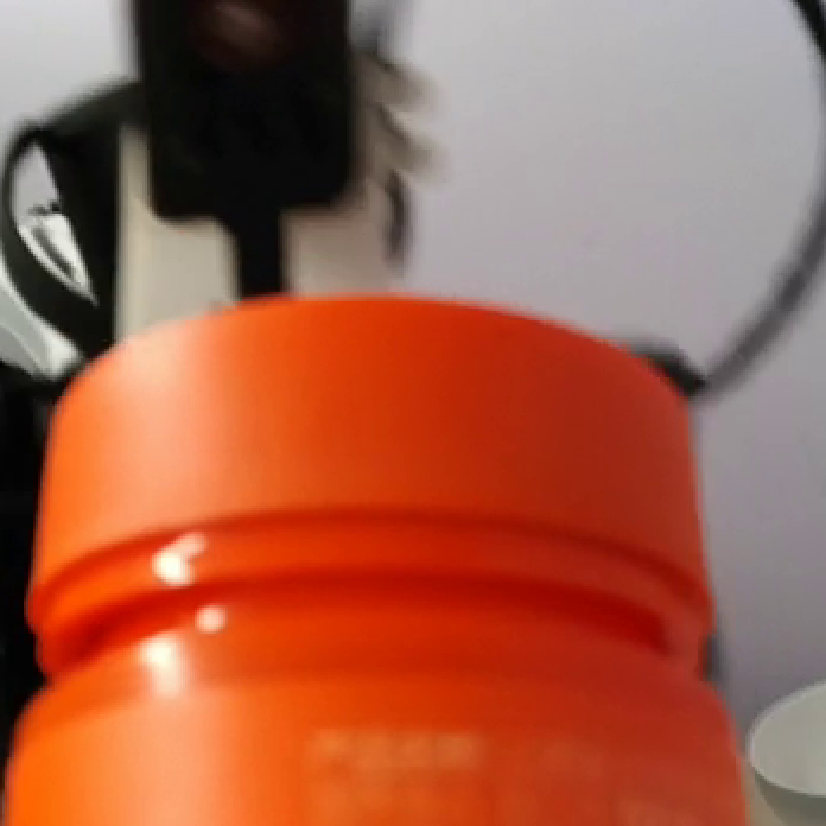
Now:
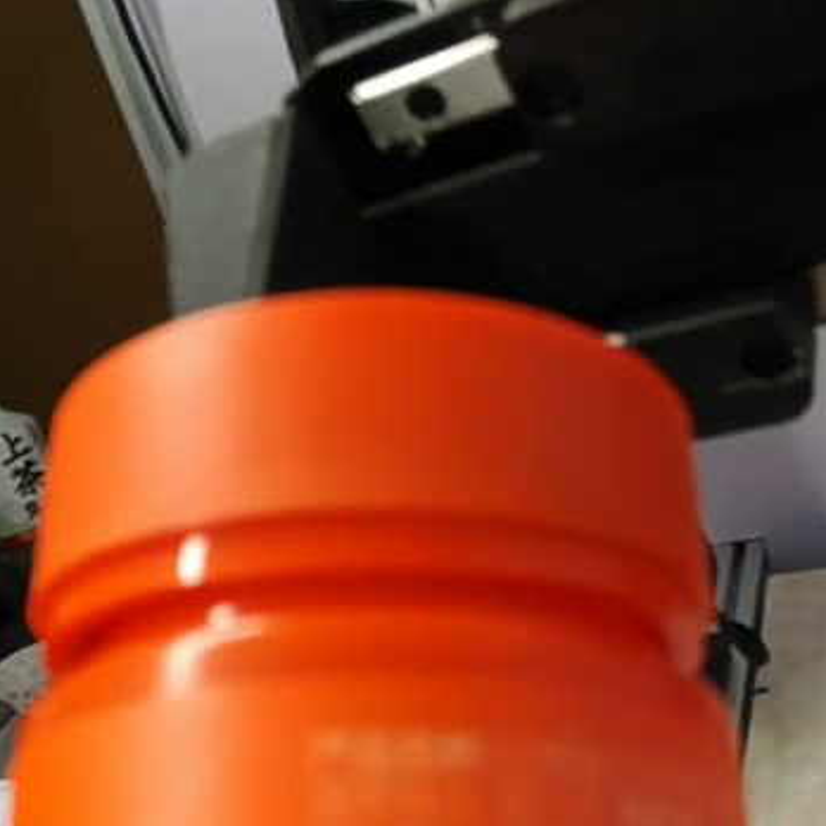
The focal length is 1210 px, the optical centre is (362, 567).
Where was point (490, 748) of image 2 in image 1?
moved
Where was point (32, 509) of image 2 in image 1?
out of view
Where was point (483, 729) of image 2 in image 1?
moved
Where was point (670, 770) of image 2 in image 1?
on the gripper
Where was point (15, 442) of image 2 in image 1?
out of view
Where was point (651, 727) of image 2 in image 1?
on the gripper
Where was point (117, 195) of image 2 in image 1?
out of view
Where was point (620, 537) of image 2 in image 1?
on the gripper
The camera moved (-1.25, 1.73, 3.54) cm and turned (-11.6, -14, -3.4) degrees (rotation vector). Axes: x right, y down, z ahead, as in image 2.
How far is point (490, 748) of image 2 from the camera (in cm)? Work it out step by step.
Same point in image 1: it moved, so can't triangulate
Depth by eye ≈ 6.2 cm
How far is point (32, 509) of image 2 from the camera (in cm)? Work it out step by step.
Same point in image 1: out of view, so can't triangulate
Depth by eye ≈ 92.9 cm
